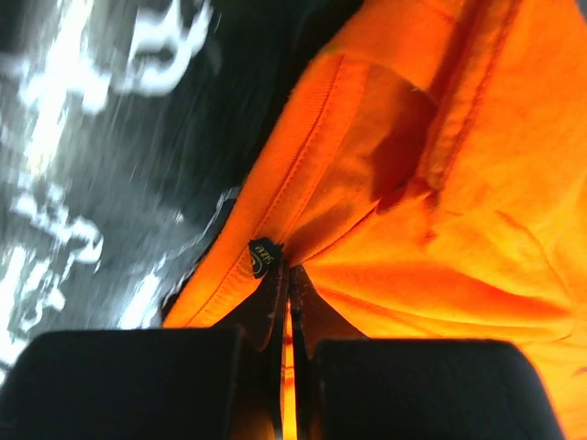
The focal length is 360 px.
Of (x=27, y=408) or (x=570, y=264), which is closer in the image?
(x=27, y=408)

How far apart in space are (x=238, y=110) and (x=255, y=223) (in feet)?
0.13

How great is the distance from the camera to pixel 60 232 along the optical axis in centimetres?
12.0

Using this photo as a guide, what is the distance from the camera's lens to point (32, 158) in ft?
0.34

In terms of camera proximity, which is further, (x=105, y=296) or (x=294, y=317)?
(x=105, y=296)

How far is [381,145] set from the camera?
0.398 feet

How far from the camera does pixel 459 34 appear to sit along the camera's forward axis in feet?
0.33

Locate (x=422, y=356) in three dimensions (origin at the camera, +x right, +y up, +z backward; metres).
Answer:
(0.012, -0.012, -0.032)

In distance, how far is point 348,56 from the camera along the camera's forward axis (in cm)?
10.2

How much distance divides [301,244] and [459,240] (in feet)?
0.22

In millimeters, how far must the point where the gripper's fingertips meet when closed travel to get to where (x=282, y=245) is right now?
18

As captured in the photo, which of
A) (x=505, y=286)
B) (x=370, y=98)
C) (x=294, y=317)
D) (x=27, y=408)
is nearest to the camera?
(x=27, y=408)

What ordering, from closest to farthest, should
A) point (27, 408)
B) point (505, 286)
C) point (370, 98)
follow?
1. point (27, 408)
2. point (370, 98)
3. point (505, 286)

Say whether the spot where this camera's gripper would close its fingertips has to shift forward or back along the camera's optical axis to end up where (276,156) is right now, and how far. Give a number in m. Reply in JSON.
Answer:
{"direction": "back", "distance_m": 0.032}

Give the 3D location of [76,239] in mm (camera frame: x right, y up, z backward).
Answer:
(-76, -6, -123)

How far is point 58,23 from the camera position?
0.09 m

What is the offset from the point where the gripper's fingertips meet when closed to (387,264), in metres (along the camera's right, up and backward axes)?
(0.042, 0.002, -0.004)

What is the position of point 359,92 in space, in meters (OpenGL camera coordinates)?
(0.020, 0.041, -0.110)

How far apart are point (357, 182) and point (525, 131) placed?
2.27 inches

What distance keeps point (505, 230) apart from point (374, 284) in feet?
0.19

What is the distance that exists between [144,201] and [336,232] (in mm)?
69

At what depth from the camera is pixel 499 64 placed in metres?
0.10

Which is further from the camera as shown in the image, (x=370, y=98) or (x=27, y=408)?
(x=370, y=98)

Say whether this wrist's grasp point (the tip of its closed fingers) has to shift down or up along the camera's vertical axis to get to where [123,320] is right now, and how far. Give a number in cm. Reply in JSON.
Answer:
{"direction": "down", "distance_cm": 2.2}

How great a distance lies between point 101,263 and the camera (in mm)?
131

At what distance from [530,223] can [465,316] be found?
0.06 metres

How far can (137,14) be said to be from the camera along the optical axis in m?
0.09
